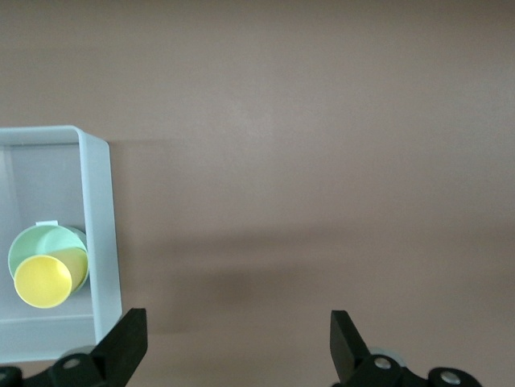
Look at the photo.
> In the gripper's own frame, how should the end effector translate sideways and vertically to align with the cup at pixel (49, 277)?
11.5 inches to the left, 3.0 inches down.
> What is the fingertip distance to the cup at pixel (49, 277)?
Approximately 16.0 inches.
